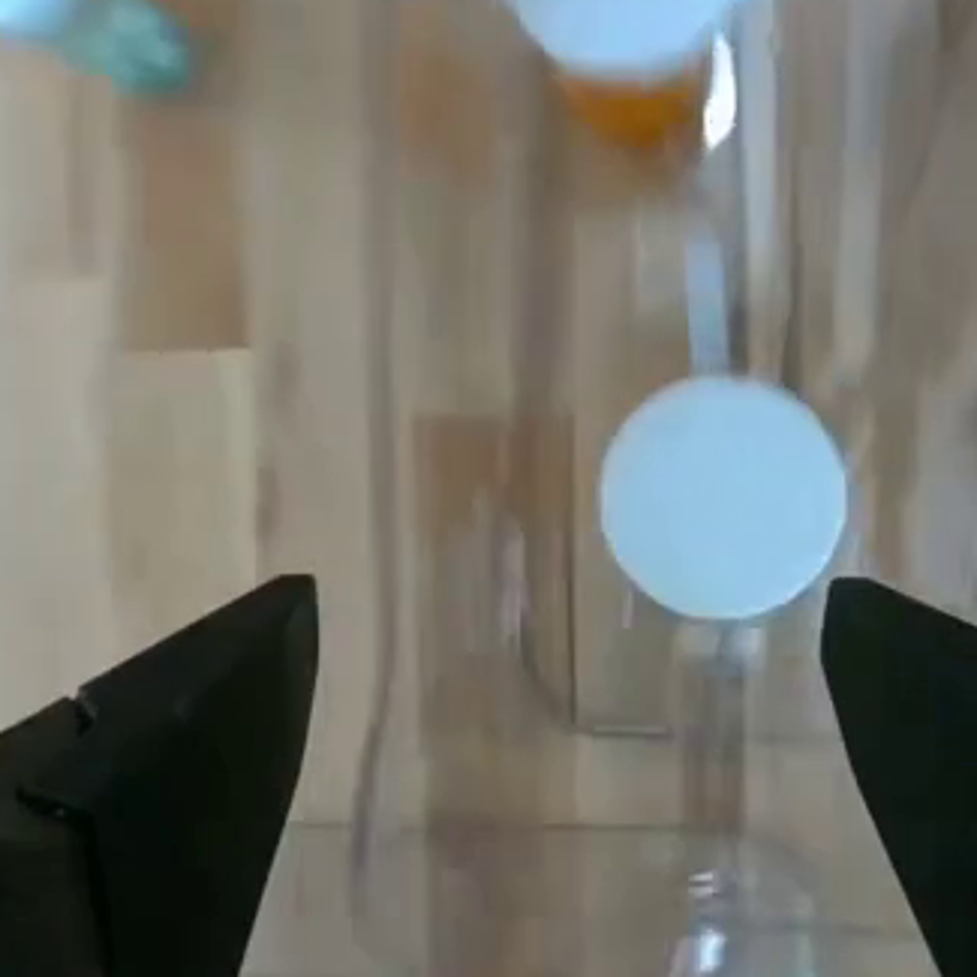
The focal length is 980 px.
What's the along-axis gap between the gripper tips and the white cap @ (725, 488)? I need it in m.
The white cap @ (725, 488) is 0.064 m ahead.
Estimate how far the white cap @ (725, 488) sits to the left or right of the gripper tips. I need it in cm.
2.9 cm to the right, approximately.
